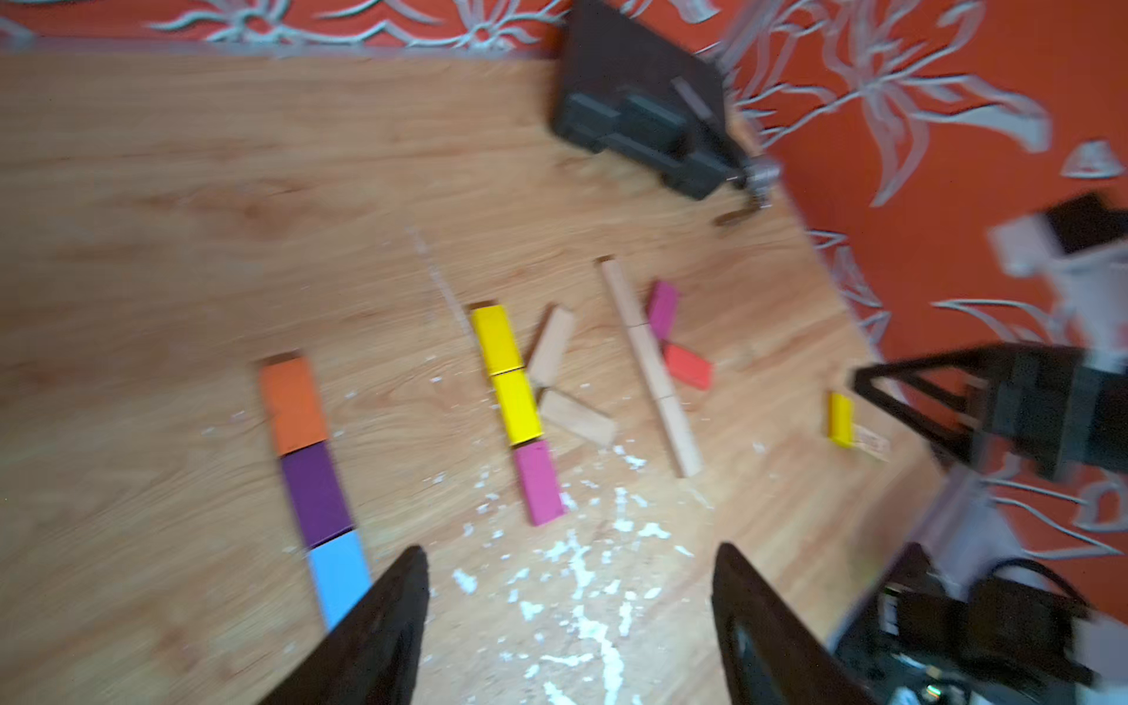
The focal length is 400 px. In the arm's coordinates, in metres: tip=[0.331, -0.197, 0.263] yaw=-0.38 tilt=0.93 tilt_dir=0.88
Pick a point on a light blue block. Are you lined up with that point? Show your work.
Light blue block: pixel (342, 581)
Where the gripper would land, going straight down: (450, 533)
Error right in the picture ≈ -0.067 m
Error up in the picture ≈ -0.026 m
Picture right, in the arm's axes = (cos(yaw), sin(yaw)) = (cos(-0.38), sin(-0.38)) = (0.929, -0.371)
Picture up, in the arm's axes = (-sin(yaw), cos(yaw)) = (0.371, 0.929)
Move = error right * picture right + error up * picture up = -0.067 * (0.929, -0.371) + (-0.026) * (0.371, 0.929) = (-0.072, 0.001) m
New position = tip + move = (0.331, -0.197) + (-0.072, 0.001) = (0.259, -0.196) m
Distance to move = sqrt((-0.072)^2 + 0.001^2) = 0.072 m
Lined up (within 0.02 m)? 0.072 >= 0.02, so no
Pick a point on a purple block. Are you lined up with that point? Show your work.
Purple block: pixel (307, 466)
Where the gripper would land, going straight down: (450, 533)
Error right in the picture ≈ -0.102 m
Error up in the picture ≈ 0.041 m
Picture right, in the arm's axes = (cos(yaw), sin(yaw)) = (cos(-0.38), sin(-0.38)) = (0.929, -0.371)
Picture up, in the arm's axes = (-sin(yaw), cos(yaw)) = (0.371, 0.929)
Move = error right * picture right + error up * picture up = -0.102 * (0.929, -0.371) + 0.041 * (0.371, 0.929) = (-0.080, 0.076) m
New position = tip + move = (0.331, -0.197) + (-0.080, 0.076) = (0.251, -0.121) m
Distance to move = sqrt((-0.080)^2 + 0.076^2) = 0.110 m
Lined up (within 0.02 m)? 0.110 >= 0.02, so no
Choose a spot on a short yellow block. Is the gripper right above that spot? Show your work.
Short yellow block: pixel (511, 383)
Where the gripper would land, going straight down: (450, 533)
Error right in the picture ≈ 0.039 m
Error up in the picture ≈ 0.113 m
Picture right, in the arm's axes = (cos(yaw), sin(yaw)) = (cos(-0.38), sin(-0.38)) = (0.929, -0.371)
Picture up, in the arm's axes = (-sin(yaw), cos(yaw)) = (0.371, 0.929)
Move = error right * picture right + error up * picture up = 0.039 * (0.929, -0.371) + 0.113 * (0.371, 0.929) = (0.078, 0.091) m
New position = tip + move = (0.331, -0.197) + (0.078, 0.091) = (0.409, -0.106) m
Distance to move = sqrt(0.078^2 + 0.091^2) = 0.120 m
Lined up (within 0.02 m)? 0.120 >= 0.02, so no
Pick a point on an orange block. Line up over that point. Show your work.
Orange block: pixel (287, 385)
Where the gripper would land, going straight down: (450, 533)
Error right in the picture ≈ -0.125 m
Error up in the picture ≈ 0.093 m
Picture right, in the arm's axes = (cos(yaw), sin(yaw)) = (cos(-0.38), sin(-0.38)) = (0.929, -0.371)
Picture up, in the arm's axes = (-sin(yaw), cos(yaw)) = (0.371, 0.929)
Move = error right * picture right + error up * picture up = -0.125 * (0.929, -0.371) + 0.093 * (0.371, 0.929) = (-0.082, 0.133) m
New position = tip + move = (0.331, -0.197) + (-0.082, 0.133) = (0.249, -0.064) m
Distance to move = sqrt((-0.082)^2 + 0.133^2) = 0.156 m
Lined up to begin with (within 0.02 m)? 0.156 >= 0.02, so no
